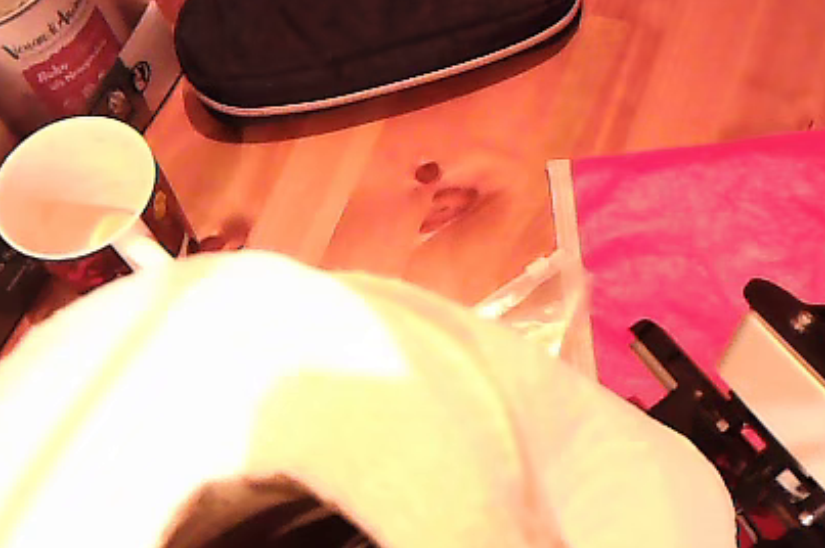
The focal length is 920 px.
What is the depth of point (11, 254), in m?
0.494
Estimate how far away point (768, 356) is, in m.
0.278
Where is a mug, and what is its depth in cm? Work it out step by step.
Position in the image: (78, 191)
Edges: (10, 243), (160, 168)
Span in the image = sqrt((160 - 10)^2 + (243 - 168)^2) = 168 px
Real span ≈ 8.0 cm
Depth = focal length * real span / span in the image = 920 * 8.0 / 168 = 43.8 cm
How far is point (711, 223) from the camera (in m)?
0.494
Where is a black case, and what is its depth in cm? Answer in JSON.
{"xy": [379, 7], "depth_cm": 52.5}
